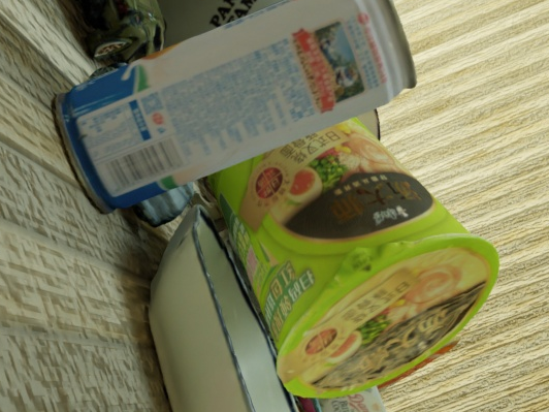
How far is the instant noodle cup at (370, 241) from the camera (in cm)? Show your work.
Edge pixels: (320, 131), (410, 373)
Real span ≈ 12.4 cm
Apparent span = √((410 - 320)² + (373 - 131)²) = 258 px
Focal length ≈ 950 px
Depth = focal length · real span / apparent span = 950 · 12.4 / 258 = 45.7 cm
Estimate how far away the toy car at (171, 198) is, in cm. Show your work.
Edge pixels: (89, 77), (181, 214)
Real span ≈ 7.7 cm
Apparent span = √((181 - 89)² + (214 - 77)²) = 165 px
Depth = focal length · real span / apparent span = 950 · 7.7 / 165 = 44.3 cm
